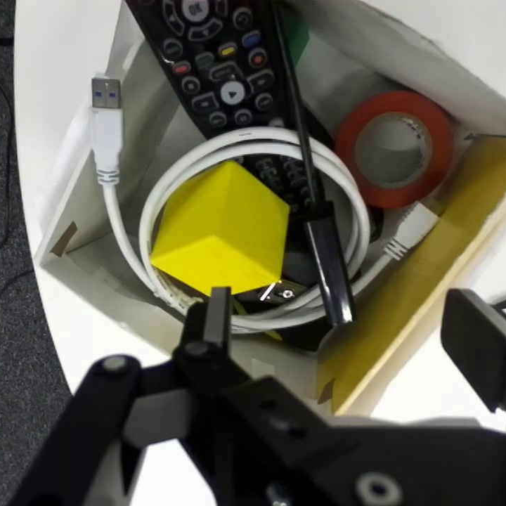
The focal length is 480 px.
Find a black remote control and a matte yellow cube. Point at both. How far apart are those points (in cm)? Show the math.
Black remote control: at (213, 41), depth ≈ 19.5 cm
Matte yellow cube: at (223, 225), depth ≈ 22.4 cm
Offset in the image plane ≈ 7.3 cm
Depth offset = 22.4 − 19.5 = 2.9 cm
Straight-line distance = √(offset in the image plane² + depth offset²) = √(7.3² + 2.9²) = 7.9 cm
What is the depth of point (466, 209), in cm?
23.7
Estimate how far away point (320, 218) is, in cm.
24.0
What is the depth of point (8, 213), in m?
1.191
